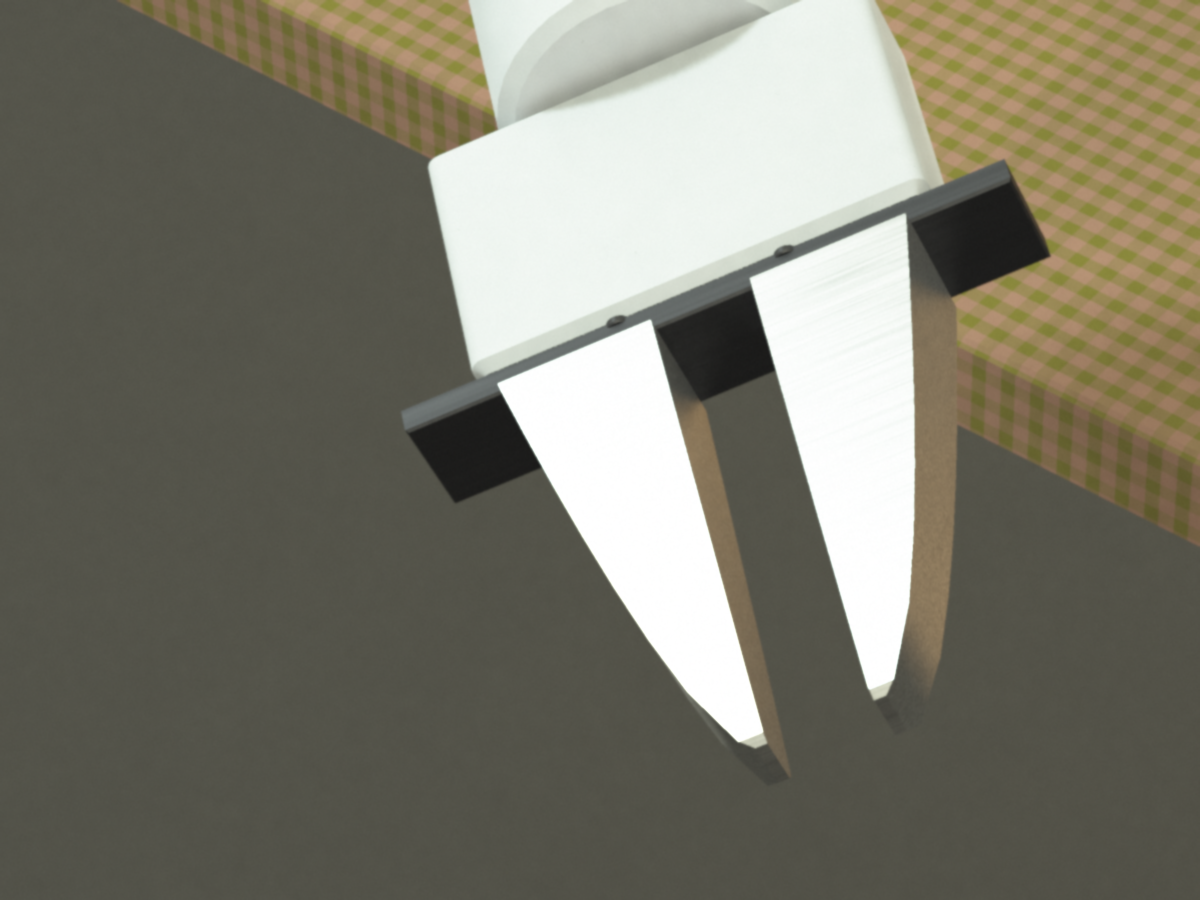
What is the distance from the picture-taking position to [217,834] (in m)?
2.10

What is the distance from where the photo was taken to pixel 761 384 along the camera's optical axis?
7.486ft

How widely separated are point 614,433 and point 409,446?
4.280ft

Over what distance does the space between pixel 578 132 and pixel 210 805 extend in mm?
1132

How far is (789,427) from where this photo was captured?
226.2 centimetres

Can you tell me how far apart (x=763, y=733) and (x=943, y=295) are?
0.11 metres

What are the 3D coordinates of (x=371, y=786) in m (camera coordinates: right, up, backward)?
(-0.092, -0.135, -2.116)

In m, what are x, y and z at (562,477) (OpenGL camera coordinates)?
(-0.007, -0.005, -0.956)

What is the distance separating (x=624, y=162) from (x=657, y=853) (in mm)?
1109

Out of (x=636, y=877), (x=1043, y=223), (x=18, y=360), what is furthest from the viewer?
(x=18, y=360)

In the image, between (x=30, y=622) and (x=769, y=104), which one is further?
(x=30, y=622)

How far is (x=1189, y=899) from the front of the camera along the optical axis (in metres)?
2.06

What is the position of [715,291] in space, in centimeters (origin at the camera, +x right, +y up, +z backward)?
(2.1, 2.9, -97.0)

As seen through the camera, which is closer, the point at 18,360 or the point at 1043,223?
the point at 1043,223

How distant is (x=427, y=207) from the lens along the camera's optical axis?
2372 millimetres

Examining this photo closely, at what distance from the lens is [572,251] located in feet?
3.24

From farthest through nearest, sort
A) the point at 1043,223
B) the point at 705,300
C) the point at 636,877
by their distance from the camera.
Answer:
the point at 636,877, the point at 1043,223, the point at 705,300

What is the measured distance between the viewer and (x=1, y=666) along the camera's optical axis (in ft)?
7.12

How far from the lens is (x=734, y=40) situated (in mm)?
1006

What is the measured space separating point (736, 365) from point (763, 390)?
1298mm

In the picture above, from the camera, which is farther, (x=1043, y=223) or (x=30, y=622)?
(x=30, y=622)

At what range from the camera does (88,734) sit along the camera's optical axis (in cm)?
214.0

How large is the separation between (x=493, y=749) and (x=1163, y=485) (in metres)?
0.91
